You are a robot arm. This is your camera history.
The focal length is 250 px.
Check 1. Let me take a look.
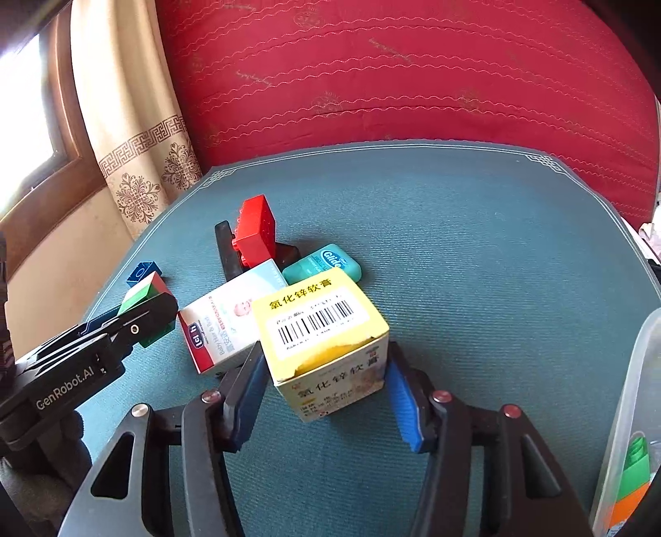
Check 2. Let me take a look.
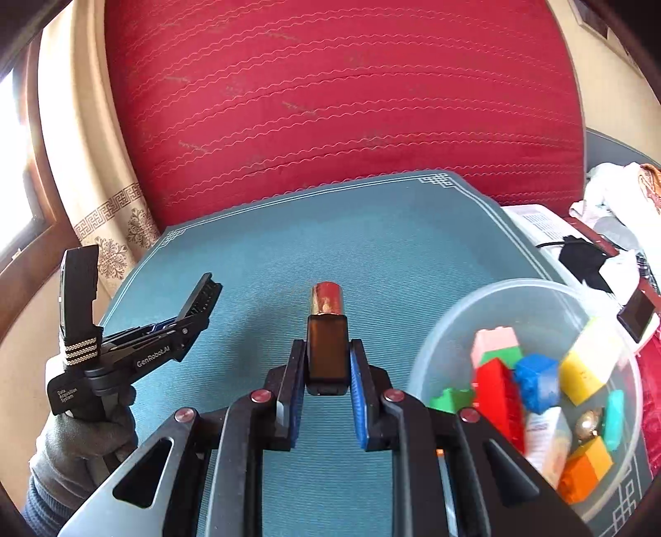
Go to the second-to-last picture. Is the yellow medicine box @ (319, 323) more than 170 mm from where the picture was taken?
No
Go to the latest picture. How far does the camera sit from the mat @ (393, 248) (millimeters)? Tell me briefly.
328 mm or so.
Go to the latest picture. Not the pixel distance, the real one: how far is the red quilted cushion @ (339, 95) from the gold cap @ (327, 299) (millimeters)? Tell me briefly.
Approximately 604 mm.
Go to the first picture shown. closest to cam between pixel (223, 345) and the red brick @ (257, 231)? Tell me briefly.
Should be pixel (223, 345).
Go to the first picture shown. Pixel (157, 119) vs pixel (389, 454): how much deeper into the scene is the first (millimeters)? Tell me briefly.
313 mm, approximately.
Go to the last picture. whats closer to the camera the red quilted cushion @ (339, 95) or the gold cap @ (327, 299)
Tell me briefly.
Should be the gold cap.
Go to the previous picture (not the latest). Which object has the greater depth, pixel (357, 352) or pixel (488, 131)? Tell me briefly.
Pixel (488, 131), it's more distant.
